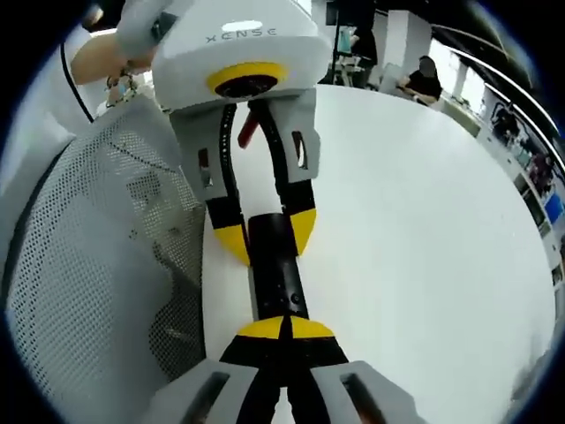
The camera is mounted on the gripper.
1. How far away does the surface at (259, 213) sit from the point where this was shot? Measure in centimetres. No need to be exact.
Around 20 cm
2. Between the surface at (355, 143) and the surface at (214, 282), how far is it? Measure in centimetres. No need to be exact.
Around 30 cm
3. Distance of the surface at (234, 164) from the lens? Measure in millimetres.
Around 251 mm
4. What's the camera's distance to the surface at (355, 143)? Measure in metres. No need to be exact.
Around 0.29 m
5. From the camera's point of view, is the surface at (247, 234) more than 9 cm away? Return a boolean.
True
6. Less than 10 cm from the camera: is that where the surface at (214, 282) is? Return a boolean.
False
